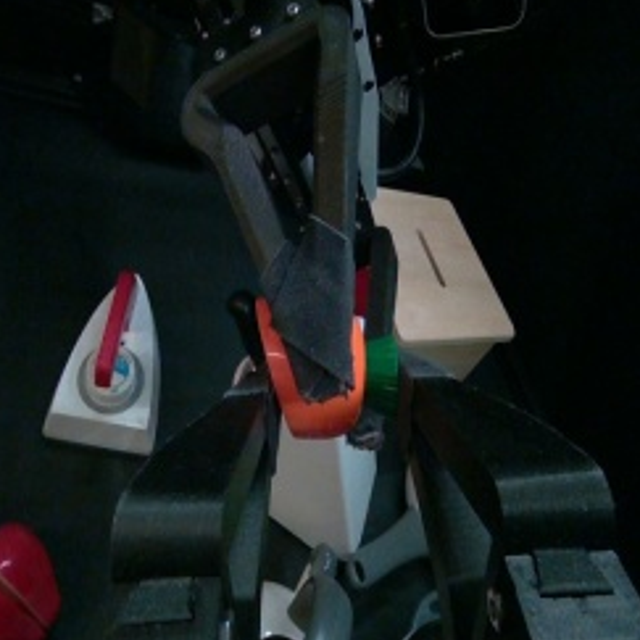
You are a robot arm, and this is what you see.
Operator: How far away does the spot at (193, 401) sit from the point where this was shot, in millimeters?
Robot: It's roughly 342 mm from the lens.
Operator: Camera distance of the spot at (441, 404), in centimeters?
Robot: The depth is 10.1 cm.
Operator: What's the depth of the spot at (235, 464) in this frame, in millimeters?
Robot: It's roughly 83 mm from the lens.
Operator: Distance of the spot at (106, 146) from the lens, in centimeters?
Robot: Looks like 45.9 cm.
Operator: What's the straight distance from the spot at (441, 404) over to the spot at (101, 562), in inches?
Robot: Straight line: 9.9 in.
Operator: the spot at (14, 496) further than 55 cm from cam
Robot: No.
